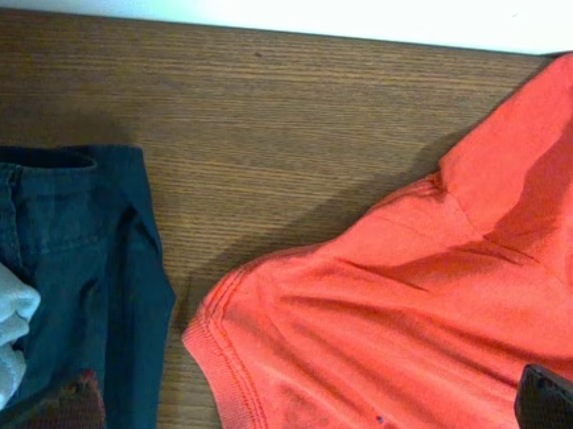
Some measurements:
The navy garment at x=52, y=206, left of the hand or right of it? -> Looks like left.
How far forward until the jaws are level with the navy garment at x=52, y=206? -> Something like 4.1 in.
